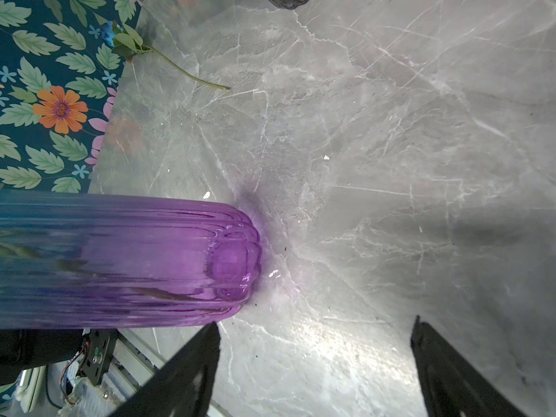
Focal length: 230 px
Q1. camera to the point at (93, 351) distance pls
A rough figure will do. Don't use digits.
A1. Thirty-nine centimetres.

Q2. How far away from the viewer does the point at (281, 36) sit? A rough figure will do. Don't use digits.
A2. Twenty-eight centimetres.

Q3. Need the farther of the point at (408, 197) and the point at (296, 117) from the camera.
A3. The point at (296, 117).

Q4. Would you say the point at (244, 72) or the point at (199, 398) is farther from the camera?
A4. The point at (244, 72).

Q5. Where along the depth axis is the point at (515, 72), counting from the camera? A rough figure will do. Don't use digits.
A5. Thirteen centimetres.

